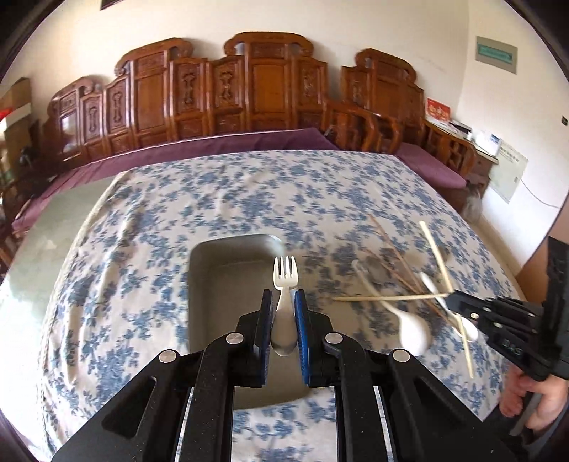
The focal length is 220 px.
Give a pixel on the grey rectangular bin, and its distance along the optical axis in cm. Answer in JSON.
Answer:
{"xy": [210, 284], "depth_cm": 29.1}

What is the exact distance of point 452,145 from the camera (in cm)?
101.9

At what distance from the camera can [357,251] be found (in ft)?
1.169

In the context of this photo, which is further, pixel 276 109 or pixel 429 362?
pixel 276 109

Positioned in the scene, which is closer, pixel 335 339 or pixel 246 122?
pixel 335 339

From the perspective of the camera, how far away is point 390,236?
0.389m

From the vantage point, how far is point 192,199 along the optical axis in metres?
0.439

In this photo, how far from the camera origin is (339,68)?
1.032m

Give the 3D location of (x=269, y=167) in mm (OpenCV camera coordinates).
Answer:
(-40, -198, 554)

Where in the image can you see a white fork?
(285,275)

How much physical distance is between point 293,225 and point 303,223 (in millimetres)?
21

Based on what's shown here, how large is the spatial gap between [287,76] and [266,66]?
14.0cm

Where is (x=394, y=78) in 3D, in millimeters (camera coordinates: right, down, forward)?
(757, -1125, 1049)

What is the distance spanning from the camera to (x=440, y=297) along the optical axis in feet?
0.916

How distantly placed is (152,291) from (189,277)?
0.094 m

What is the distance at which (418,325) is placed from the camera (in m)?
0.233

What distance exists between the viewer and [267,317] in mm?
90

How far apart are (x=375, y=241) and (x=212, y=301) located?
0.961 ft

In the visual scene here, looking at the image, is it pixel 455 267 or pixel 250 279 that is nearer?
pixel 250 279
